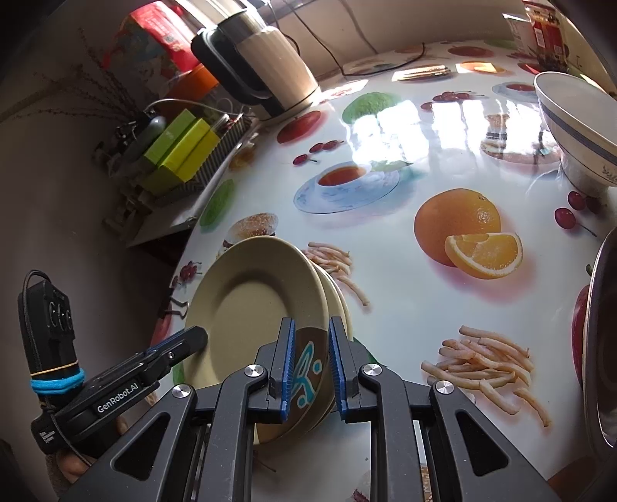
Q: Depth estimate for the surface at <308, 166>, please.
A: 258 millimetres
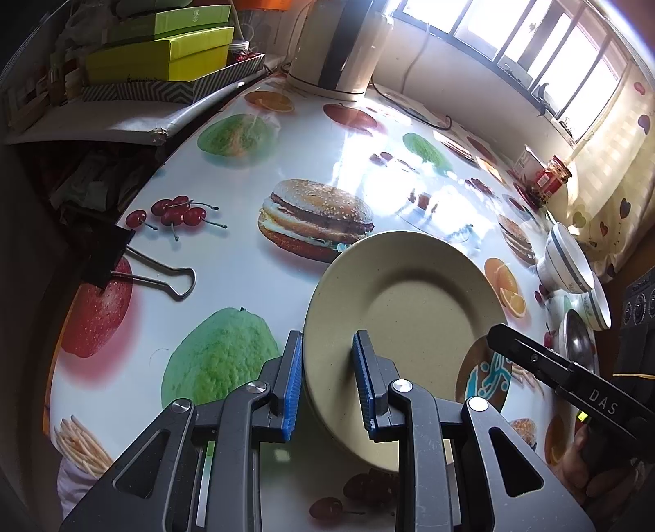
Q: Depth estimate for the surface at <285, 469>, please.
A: 106 millimetres
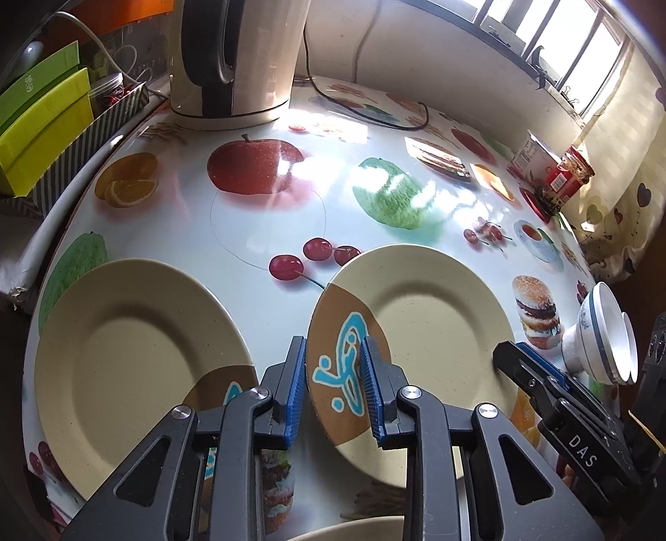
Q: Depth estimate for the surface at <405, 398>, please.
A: 73 millimetres
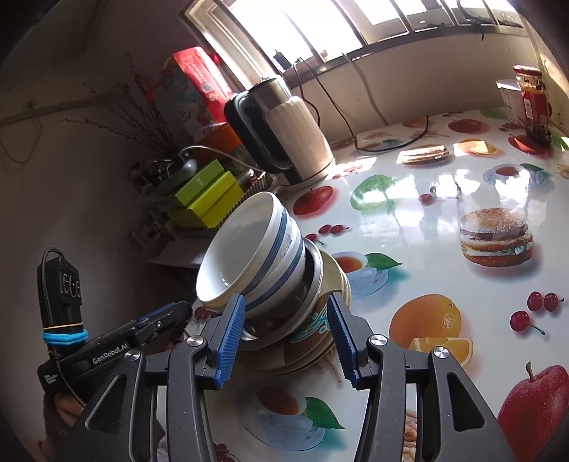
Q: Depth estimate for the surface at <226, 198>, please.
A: 542 millimetres
